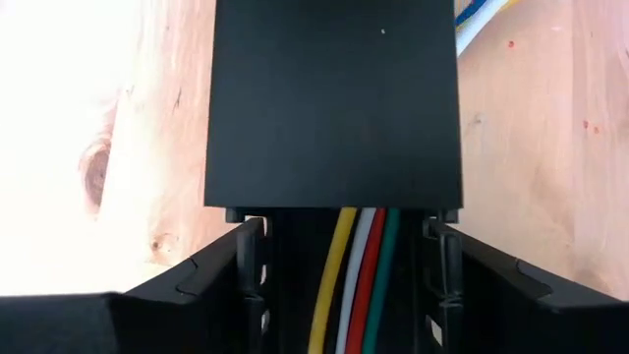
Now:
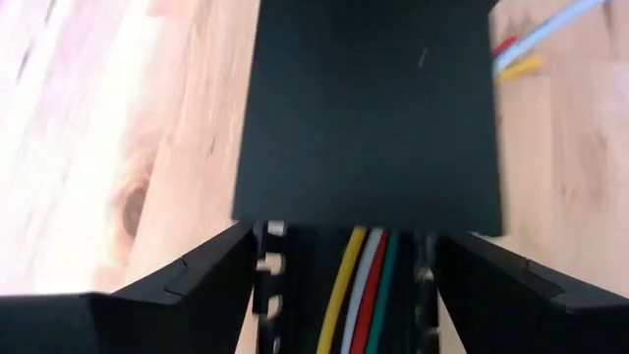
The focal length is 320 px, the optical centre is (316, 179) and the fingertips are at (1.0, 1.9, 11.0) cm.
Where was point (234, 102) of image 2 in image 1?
[200, 47]
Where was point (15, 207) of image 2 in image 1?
out of view
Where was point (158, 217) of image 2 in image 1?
[124, 181]
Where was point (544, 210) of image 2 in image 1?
[562, 149]
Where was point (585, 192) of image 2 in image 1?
[611, 125]
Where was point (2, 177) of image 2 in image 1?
out of view
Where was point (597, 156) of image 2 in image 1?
[625, 82]
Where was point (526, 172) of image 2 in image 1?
[541, 106]
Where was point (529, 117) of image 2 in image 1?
[545, 42]
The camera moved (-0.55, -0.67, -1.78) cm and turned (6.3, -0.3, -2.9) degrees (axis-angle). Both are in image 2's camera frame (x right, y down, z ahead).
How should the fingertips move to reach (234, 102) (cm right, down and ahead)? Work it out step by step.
Same point in image 1: (200, 47)
Lens distortion: small
Corrected for the turn = (200, 47) rotated by (-6.3, 0.3, 2.9) degrees = (212, 81)
Parallax in x = 212 - 234 = -22 px
Pixels from centre = 212 - 316 = -104 px
Depth = (focal length * move right - pixels from centre * move ahead) / parallax = (320 * (-0.55) - (-104) * (-1.78)) / (-22) = (-176 - 185.12) / (-22) = -361.12 / (-22) = 16.4 cm
Right of the camera = (x - centre x) * depth / focal length = (234 - 316) * 16.4 / 320 = -4.2 cm
Down from the camera = (y - centre y) * depth / focal length = (102 - 179) * 16.4 / 320 = -3.9 cm
From the fingertips = (right, down, depth) - fingertips = (-4.2, -3.9, 16.4) - (1.0, 1.9, 11.0) = (-5.2, -5.8, 5.4) cm
Between the fingers? no
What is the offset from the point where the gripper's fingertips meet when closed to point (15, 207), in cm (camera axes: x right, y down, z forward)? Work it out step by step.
Same point in image 1: out of view, so can't triangulate
Depth ≈ 16.5 cm
Right of the camera ≈ -15.8 cm
Down from the camera ≈ 1.5 cm
From the fingertips = (right, down, depth) - fingertips = (-15.8, 1.5, 16.5) - (1.0, 1.9, 11.0) = (-16.8, -0.4, 5.5) cm
Between the fingers? no
